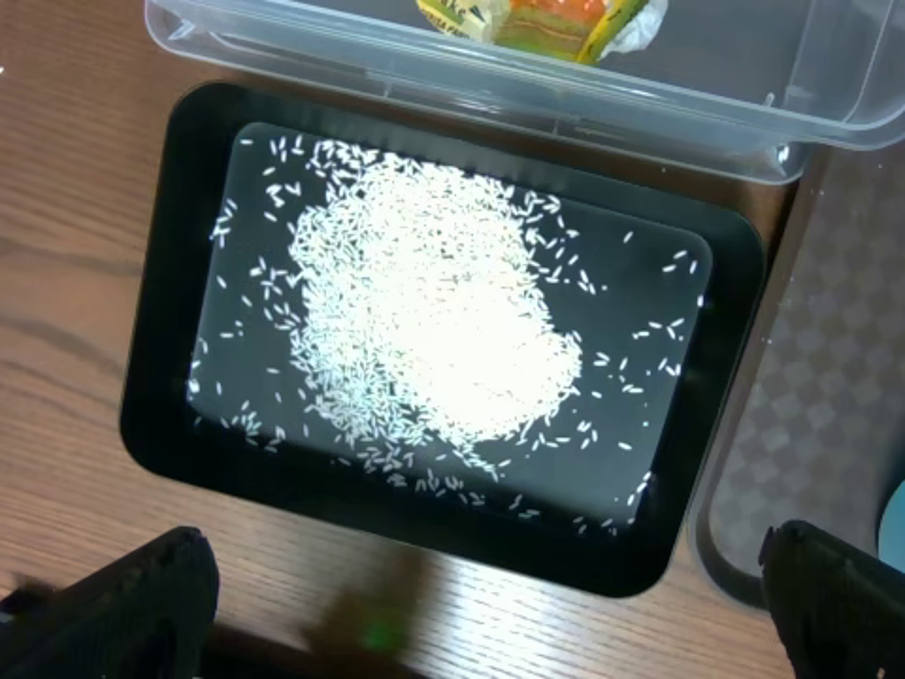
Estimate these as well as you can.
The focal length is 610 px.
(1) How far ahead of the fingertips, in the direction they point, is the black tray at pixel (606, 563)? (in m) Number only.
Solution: 0.160
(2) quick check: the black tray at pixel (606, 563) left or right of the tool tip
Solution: right
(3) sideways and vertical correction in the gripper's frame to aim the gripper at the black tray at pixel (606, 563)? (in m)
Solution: right 0.063, then down 0.168
